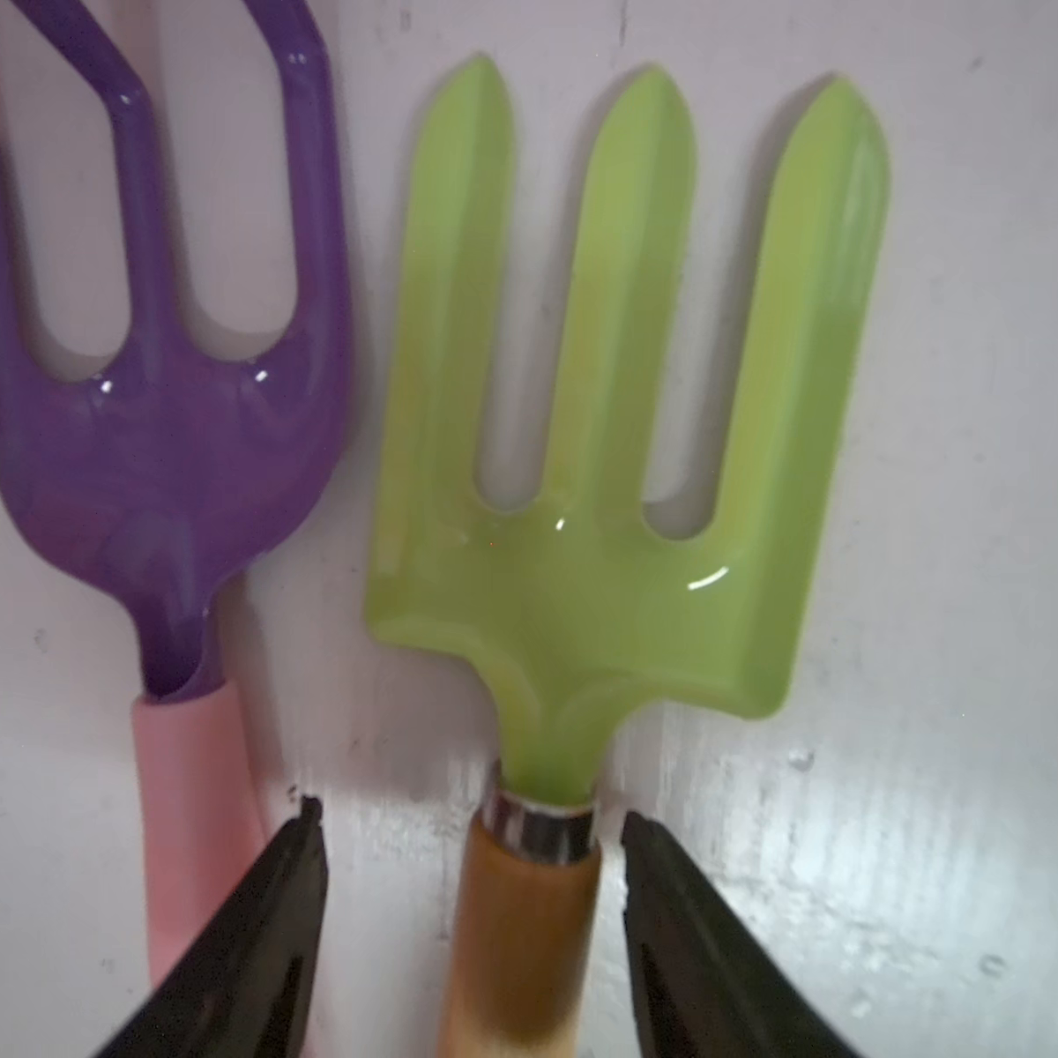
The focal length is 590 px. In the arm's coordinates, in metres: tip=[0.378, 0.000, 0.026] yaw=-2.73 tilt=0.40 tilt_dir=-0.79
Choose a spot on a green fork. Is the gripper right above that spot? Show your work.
Green fork: pixel (607, 568)
Where the gripper would land: (466, 855)
Error right in the image ≈ 0.022 m
Error up in the image ≈ 0.043 m
Image right, in the arm's axes = (cos(yaw), sin(yaw)) = (cos(-2.73), sin(-2.73)) = (-0.916, -0.400)
Image up, in the arm's axes = (-sin(yaw), cos(yaw)) = (0.400, -0.916)
Move = error right · image right + error up · image up = 0.022 · (-0.916, -0.400) + 0.043 · (0.400, -0.916) = (-0.003, -0.048) m
Goal = tip + move = (0.378, 0.000) + (-0.003, -0.048) = (0.375, -0.048) m
Length of the move = √((-0.003)² + (-0.048)²) = 0.048 m
Lined up (within 0.02 m)? 0.048 ≥ 0.02, so no
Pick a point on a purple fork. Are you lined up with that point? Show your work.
Purple fork: pixel (167, 458)
Where the gripper would land: (466, 855)
Error right in the image ≈ -0.053 m
Error up in the image ≈ 0.059 m
Image right, in the arm's axes = (cos(yaw), sin(yaw)) = (cos(-2.73), sin(-2.73)) = (-0.916, -0.400)
Image up, in the arm's axes = (-sin(yaw), cos(yaw)) = (0.400, -0.916)
Move = error right · image right + error up · image up = -0.053 · (-0.916, -0.400) + 0.059 · (0.400, -0.916) = (0.072, -0.033) m
Goal = tip + move = (0.378, 0.000) + (0.072, -0.033) = (0.450, -0.033) m
Length of the move = √(0.072² + (-0.033)²) = 0.079 m
Lined up (within 0.02 m)? 0.079 ≥ 0.02, so no
